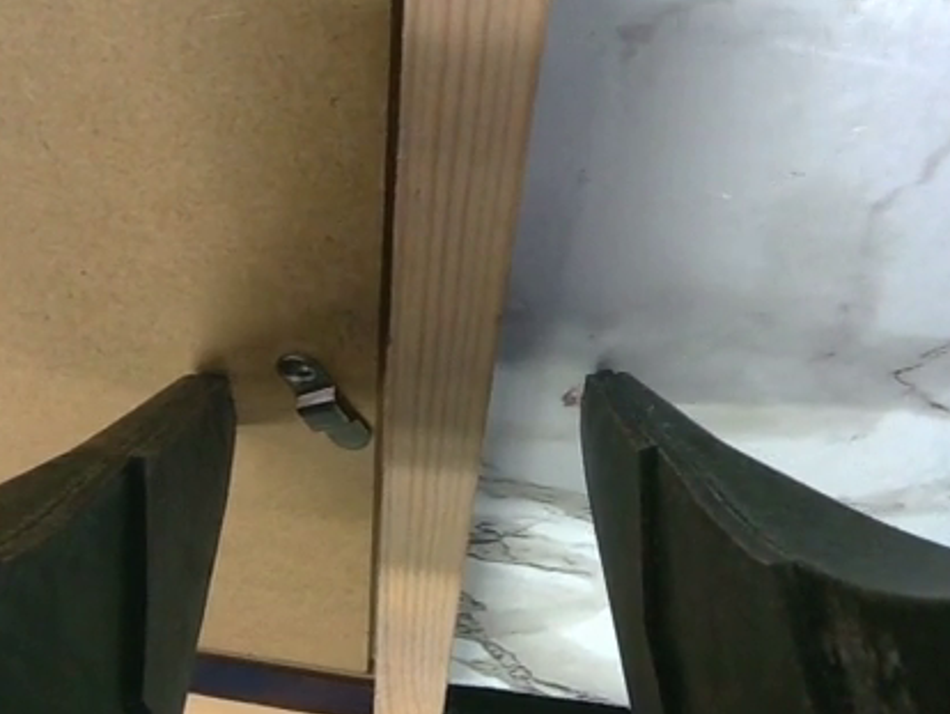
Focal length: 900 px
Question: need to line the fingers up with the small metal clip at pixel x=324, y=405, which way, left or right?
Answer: left

